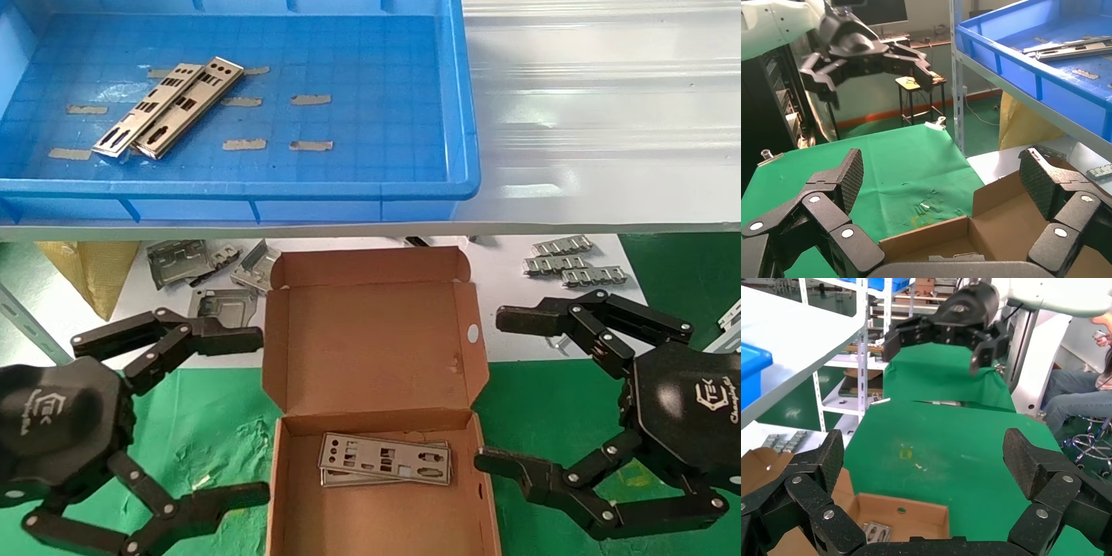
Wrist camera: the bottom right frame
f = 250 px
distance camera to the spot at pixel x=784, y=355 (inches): 16.7
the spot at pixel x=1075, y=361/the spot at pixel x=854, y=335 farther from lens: spot at pixel x=1075, y=361
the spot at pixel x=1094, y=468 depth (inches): 81.6
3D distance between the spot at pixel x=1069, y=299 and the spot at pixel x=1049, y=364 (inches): 54.3
